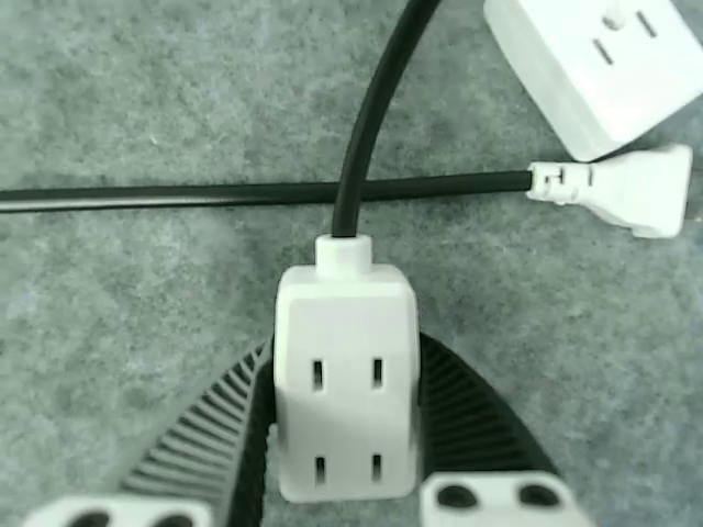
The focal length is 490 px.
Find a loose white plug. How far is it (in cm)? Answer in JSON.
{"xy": [620, 193], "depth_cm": 12.5}
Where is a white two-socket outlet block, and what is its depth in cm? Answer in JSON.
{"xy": [346, 406], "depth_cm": 10.3}
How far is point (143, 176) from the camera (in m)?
0.12
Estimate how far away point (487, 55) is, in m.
0.13
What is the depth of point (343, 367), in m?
0.10
